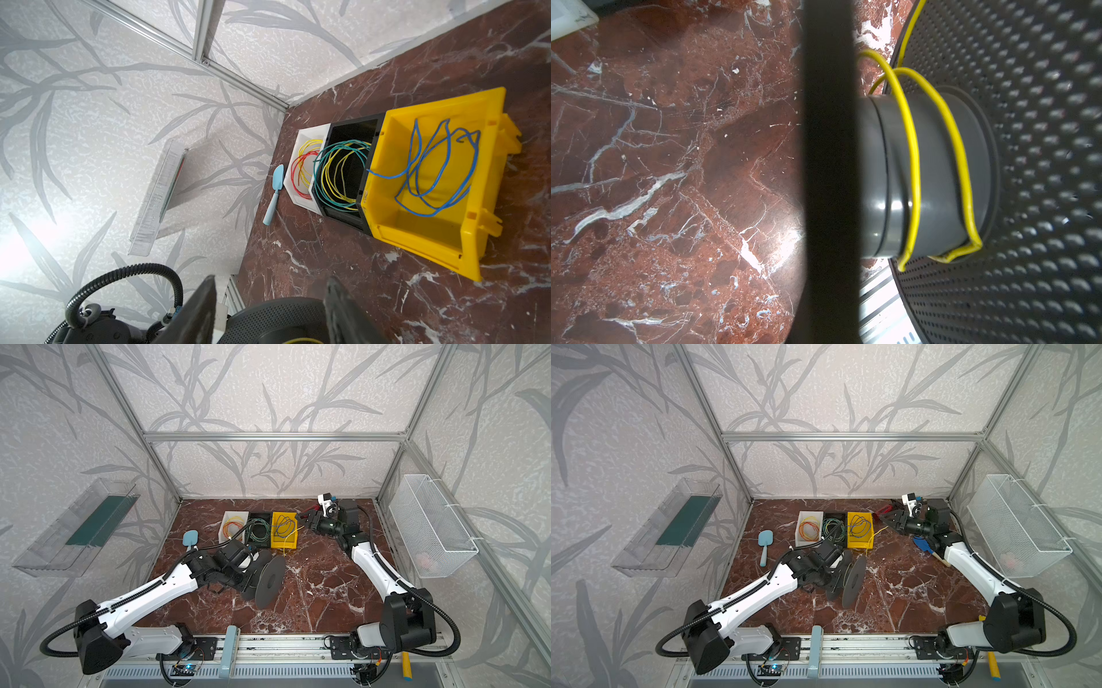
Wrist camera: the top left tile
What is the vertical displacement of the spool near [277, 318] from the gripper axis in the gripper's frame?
That's 168 mm down, gripper frame.
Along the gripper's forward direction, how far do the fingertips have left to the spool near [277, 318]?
Roughly 75 mm.
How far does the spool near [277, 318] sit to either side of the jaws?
13 mm right to line up with the spool near [277, 318].
